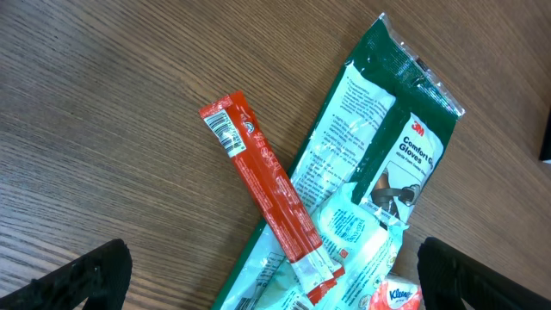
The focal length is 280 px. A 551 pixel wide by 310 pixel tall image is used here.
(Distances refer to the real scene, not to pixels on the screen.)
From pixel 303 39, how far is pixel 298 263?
0.537 ft

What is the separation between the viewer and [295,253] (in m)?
0.19

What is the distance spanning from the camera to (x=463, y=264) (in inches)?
2.85

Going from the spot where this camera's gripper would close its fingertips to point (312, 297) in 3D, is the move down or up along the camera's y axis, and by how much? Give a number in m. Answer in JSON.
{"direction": "down", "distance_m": 0.064}

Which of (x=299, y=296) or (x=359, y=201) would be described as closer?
(x=299, y=296)

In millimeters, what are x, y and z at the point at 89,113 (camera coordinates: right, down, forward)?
(-113, -26, 167)

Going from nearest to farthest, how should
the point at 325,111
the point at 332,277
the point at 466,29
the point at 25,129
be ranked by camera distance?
the point at 25,129, the point at 332,277, the point at 325,111, the point at 466,29

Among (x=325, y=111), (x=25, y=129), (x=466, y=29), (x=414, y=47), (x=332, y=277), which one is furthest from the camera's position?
(x=466, y=29)

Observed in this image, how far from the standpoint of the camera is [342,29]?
0.735ft

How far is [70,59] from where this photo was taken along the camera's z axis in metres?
0.16

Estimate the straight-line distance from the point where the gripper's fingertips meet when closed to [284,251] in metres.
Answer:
0.10

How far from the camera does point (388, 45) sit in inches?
9.07

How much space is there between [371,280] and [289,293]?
0.06 m

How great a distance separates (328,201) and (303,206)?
0.078ft

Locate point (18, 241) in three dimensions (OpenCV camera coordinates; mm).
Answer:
(-151, 50, 162)

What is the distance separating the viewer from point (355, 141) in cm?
22.5

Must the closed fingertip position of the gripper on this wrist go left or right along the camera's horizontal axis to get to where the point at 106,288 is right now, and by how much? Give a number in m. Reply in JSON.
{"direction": "left", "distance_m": 0.046}

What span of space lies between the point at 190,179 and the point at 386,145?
15.8 cm

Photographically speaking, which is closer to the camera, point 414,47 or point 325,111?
point 325,111

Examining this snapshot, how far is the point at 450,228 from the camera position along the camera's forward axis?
0.30m

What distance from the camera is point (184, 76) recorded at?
18.5 cm

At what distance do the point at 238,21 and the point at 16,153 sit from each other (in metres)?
0.16

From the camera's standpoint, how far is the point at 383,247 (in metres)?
0.21

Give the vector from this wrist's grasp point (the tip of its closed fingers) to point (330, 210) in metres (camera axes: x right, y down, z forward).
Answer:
(0.040, 0.006, 0.109)

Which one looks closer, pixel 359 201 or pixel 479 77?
pixel 359 201

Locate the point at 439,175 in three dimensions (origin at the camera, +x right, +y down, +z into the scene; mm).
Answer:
(165, 20, 281)

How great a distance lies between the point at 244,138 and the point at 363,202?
0.376 ft
